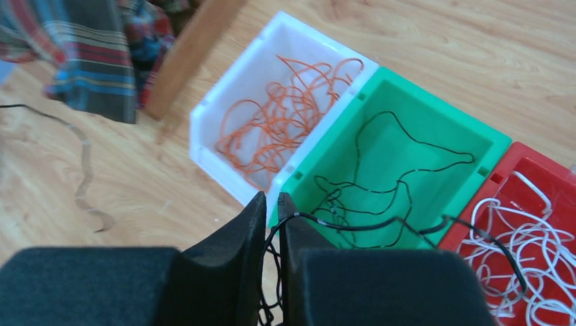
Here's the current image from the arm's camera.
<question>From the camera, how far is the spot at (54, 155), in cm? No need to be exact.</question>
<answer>41cm</answer>
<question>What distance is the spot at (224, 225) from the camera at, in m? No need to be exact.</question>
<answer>0.10m</answer>
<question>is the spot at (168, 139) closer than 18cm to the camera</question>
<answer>no</answer>
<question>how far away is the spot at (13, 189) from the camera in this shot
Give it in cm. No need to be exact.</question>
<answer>41cm</answer>
